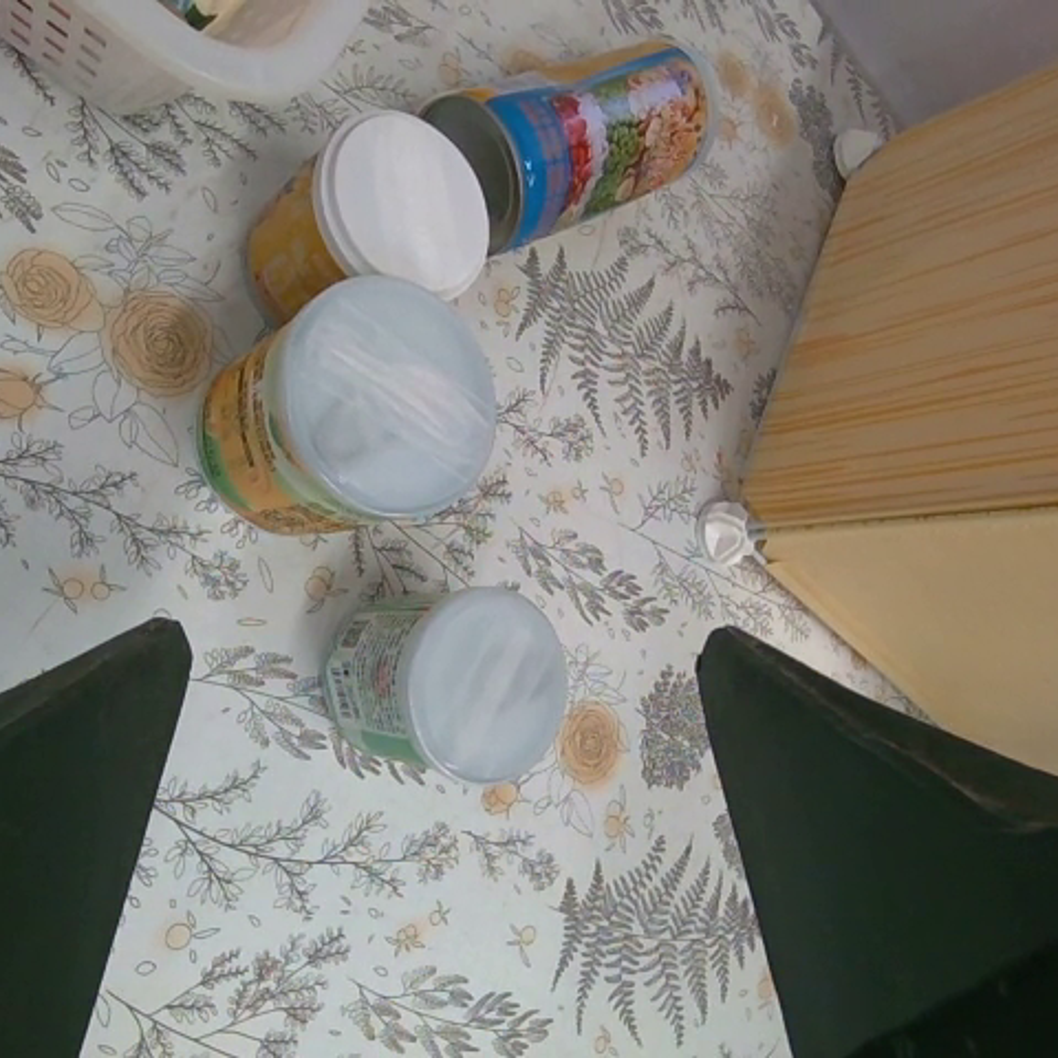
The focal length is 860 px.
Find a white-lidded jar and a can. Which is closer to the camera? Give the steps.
White-lidded jar: at (446, 684), depth ≈ 28.5 cm
Can: at (569, 142), depth ≈ 33.9 cm
Compare the depths: 28.5 < 33.9
Answer: white-lidded jar
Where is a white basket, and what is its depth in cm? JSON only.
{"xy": [128, 34], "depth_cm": 20.6}
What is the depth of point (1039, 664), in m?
0.444
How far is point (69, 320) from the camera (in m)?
0.290
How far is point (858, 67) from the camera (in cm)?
60.3
